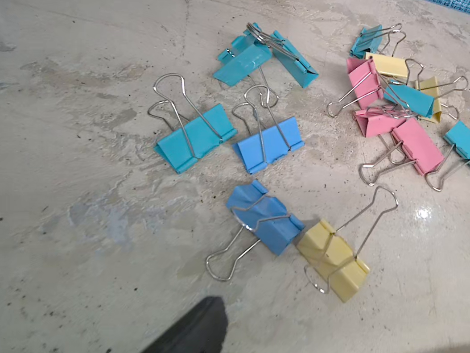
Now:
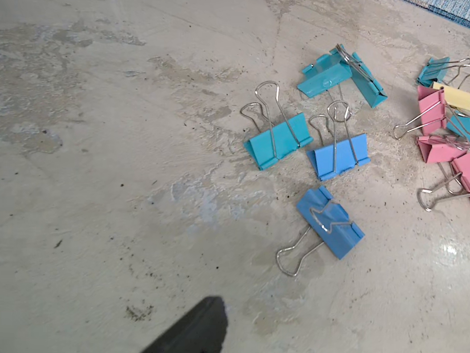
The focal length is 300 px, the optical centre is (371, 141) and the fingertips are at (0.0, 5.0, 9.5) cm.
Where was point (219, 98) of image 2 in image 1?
[119, 100]
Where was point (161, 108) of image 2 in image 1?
[45, 121]
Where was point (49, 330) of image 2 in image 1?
out of view
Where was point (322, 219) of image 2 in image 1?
[253, 215]
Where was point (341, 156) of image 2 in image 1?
[271, 144]
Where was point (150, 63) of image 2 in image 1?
[24, 71]
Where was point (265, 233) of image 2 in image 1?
[190, 241]
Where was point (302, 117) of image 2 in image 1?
[221, 108]
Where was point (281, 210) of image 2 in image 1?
[208, 213]
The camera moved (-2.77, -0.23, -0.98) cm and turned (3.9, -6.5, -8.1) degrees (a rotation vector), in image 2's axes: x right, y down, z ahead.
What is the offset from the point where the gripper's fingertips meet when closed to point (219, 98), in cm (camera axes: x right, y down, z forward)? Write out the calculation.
Match in image 1: (119, 100)
Lens distortion: small
With the camera's turn undone = (119, 100) rotated by (-3.9, 6.5, 8.1) degrees = (180, 93)
Disparity in x = 180 − 219 = -39 px
Pixels from centre = 180 − 371 = -191 px
Depth = (focal length × move right − pixels from centre × move ahead) / disparity = (300 × (-2.77) − (-191) × (-0.98)) / (-39) = (-831 − 187.18) / (-39) = -1018.18 / (-39) = 26.1 cm
Right of the camera ≈ -13.2 cm
Down from the camera ≈ -3.5 cm
From the fingertips = (right, down, depth) − fingertips = (-13.2, -3.5, 26.1) − (0.0, 5.0, 9.5) = (-13.2, -8.5, 16.6) cm
Between the fingers? no
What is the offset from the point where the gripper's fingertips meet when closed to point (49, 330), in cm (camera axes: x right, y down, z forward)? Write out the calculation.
Match in image 1: out of view, so can't triangulate
Estimated depth ≈ 15.1 cm
Right of the camera ≈ -16.3 cm
Down from the camera ≈ 9.0 cm
From the fingertips = (right, down, depth) − fingertips = (-16.3, 9.0, 15.1) − (0.0, 5.0, 9.5) = (-16.3, 4.0, 5.6) cm
Between the fingers? no
